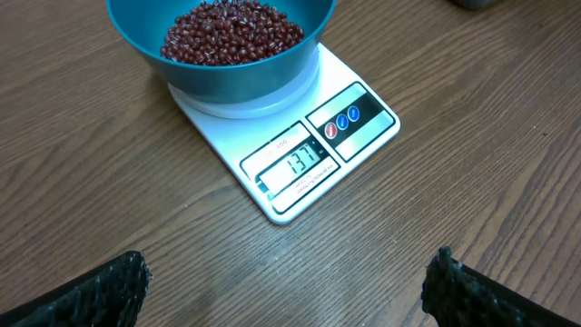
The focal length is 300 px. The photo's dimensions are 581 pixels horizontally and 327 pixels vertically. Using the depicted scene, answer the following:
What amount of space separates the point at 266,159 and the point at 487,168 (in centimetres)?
20.5

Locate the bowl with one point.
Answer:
(245, 81)

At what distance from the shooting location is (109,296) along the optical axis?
77mm

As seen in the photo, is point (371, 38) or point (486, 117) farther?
point (371, 38)

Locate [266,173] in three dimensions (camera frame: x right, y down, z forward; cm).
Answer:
(-2.1, 0.7, 24.2)

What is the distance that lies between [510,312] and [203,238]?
0.696ft

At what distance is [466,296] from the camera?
78 millimetres

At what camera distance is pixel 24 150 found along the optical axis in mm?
265

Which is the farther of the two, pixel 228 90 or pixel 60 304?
pixel 228 90

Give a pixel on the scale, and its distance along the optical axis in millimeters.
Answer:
(358, 118), 269 millimeters

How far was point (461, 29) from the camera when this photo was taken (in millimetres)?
349

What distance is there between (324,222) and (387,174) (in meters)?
0.074

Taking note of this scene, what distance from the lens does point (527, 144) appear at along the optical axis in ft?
0.936

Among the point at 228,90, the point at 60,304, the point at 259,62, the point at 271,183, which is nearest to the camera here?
the point at 60,304

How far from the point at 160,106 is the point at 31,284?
17.6cm

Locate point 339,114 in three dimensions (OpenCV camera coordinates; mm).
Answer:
(43, -45, 268)

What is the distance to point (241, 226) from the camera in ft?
0.795

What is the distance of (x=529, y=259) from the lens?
0.240m

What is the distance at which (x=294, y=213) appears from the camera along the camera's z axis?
234mm
